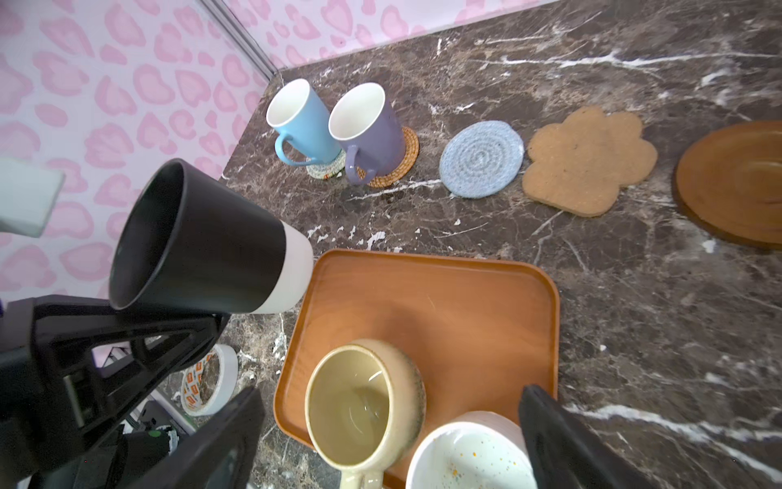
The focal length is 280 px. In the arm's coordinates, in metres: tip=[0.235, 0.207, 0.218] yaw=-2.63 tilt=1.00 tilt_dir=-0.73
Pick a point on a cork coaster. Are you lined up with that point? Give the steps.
Cork coaster: at (590, 155)
Going straight down, the gripper lands at: (482, 392)
Gap right in the picture ≈ 0.145 m
Gap up in the picture ≈ 0.212 m
Picture right, in the arm's axes = (cos(yaw), sin(yaw)) = (cos(-2.63), sin(-2.63)) = (-0.872, -0.490)
Picture up, in the arm's axes = (-sin(yaw), cos(yaw)) = (0.490, -0.872)
Move = gap right × picture right + gap up × picture up = 0.145 × (-0.872, -0.490) + 0.212 × (0.490, -0.872) = (-0.023, -0.256) m
Target = tip + move = (0.235, 0.207) + (-0.023, -0.256) = (0.212, -0.049) m
Length of the move = √((-0.023)² + (-0.256)²) = 0.257 m
Lined up (within 0.02 m)? 0.257 ≥ 0.02, so no
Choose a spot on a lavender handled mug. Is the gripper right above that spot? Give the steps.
Lavender handled mug: at (373, 153)
Going straight down, the gripper lands at: (482, 392)
Gap right in the picture ≈ -0.093 m
Gap up in the picture ≈ 0.269 m
Picture right, in the arm's axes = (cos(yaw), sin(yaw)) = (cos(-2.63), sin(-2.63)) = (-0.872, -0.490)
Picture up, in the arm's axes = (-sin(yaw), cos(yaw)) = (0.490, -0.872)
Move = gap right × picture right + gap up × picture up = -0.093 × (-0.872, -0.490) + 0.269 × (0.490, -0.872) = (0.213, -0.189) m
Target = tip + move = (0.235, 0.207) + (0.213, -0.189) = (0.448, 0.018) m
Length of the move = √(0.213² + (-0.189)²) = 0.285 m
Lined up (within 0.02 m)? 0.285 ≥ 0.02, so no
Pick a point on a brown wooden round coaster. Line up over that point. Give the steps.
Brown wooden round coaster: at (707, 194)
Going straight down, the gripper lands at: (482, 392)
Gap right in the picture ≈ 0.211 m
Gap up in the picture ≈ 0.143 m
Picture right, in the arm's axes = (cos(yaw), sin(yaw)) = (cos(-2.63), sin(-2.63)) = (-0.872, -0.490)
Picture up, in the arm's axes = (-sin(yaw), cos(yaw)) = (0.490, -0.872)
Move = gap right × picture right + gap up × picture up = 0.211 × (-0.872, -0.490) + 0.143 × (0.490, -0.872) = (-0.114, -0.228) m
Target = tip + move = (0.235, 0.207) + (-0.114, -0.228) = (0.121, -0.021) m
Length of the move = √((-0.114)² + (-0.228)²) = 0.255 m
Lined up before moving (within 0.02 m)? 0.255 ≥ 0.02, so no
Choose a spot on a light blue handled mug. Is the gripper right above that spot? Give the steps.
Light blue handled mug: at (302, 107)
Going straight down, the gripper lands at: (482, 392)
Gap right in the picture ≈ -0.180 m
Gap up in the picture ≈ 0.342 m
Picture right, in the arm's axes = (cos(yaw), sin(yaw)) = (cos(-2.63), sin(-2.63)) = (-0.872, -0.490)
Picture up, in the arm's axes = (-sin(yaw), cos(yaw)) = (0.490, -0.872)
Move = gap right × picture right + gap up × picture up = -0.180 × (-0.872, -0.490) + 0.342 × (0.490, -0.872) = (0.325, -0.210) m
Target = tip + move = (0.235, 0.207) + (0.325, -0.210) = (0.560, -0.003) m
Length of the move = √(0.325² + (-0.210)²) = 0.387 m
Lined up (within 0.02 m)? 0.387 ≥ 0.02, so no
